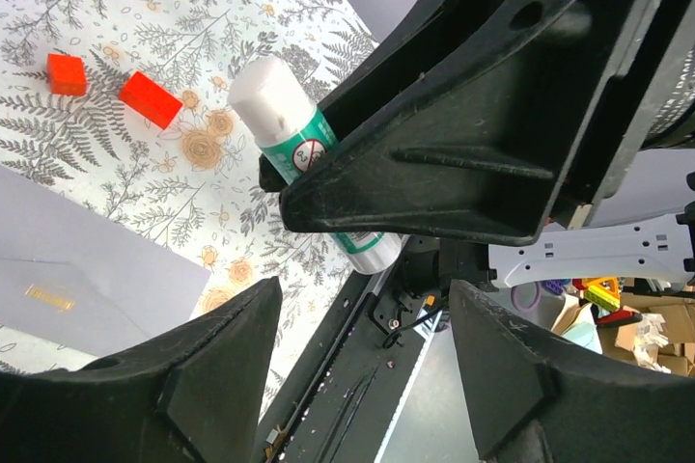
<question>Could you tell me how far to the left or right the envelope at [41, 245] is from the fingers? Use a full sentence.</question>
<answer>Measured left/right from the fingertips, the envelope at [41, 245] sits 27.1 centimeters left.</answer>
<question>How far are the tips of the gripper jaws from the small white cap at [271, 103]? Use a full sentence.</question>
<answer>The gap from the gripper tips to the small white cap at [271, 103] is around 7.4 centimeters.</answer>
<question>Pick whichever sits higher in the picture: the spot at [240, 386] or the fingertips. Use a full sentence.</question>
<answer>The fingertips are higher in the picture.</answer>
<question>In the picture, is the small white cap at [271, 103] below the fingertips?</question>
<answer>No.</answer>
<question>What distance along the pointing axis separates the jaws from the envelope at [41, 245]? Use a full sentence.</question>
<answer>Projected onto the approach axis, the distance from the fingertips to the envelope at [41, 245] comes to 13.1 centimeters.</answer>
